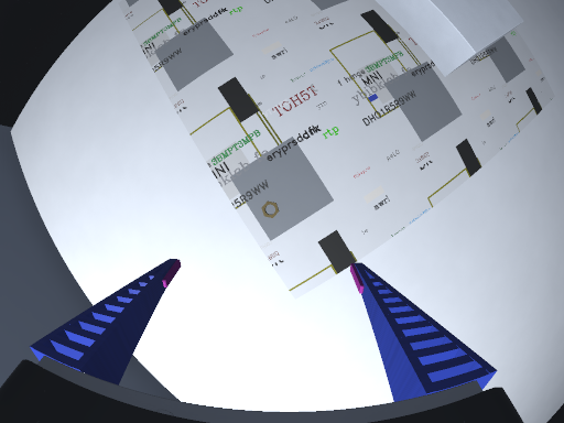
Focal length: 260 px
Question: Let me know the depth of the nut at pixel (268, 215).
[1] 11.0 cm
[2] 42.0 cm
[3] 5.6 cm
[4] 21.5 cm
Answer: [4] 21.5 cm

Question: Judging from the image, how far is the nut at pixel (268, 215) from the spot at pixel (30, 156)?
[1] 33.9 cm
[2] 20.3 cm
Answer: [1] 33.9 cm

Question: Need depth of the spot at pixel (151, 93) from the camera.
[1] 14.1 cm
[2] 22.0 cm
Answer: [2] 22.0 cm

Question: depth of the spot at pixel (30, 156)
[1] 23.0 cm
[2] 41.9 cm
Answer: [1] 23.0 cm

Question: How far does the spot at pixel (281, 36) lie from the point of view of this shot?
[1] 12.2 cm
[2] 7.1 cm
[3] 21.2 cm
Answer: [3] 21.2 cm

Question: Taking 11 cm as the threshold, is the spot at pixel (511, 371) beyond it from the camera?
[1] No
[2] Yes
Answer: [2] Yes

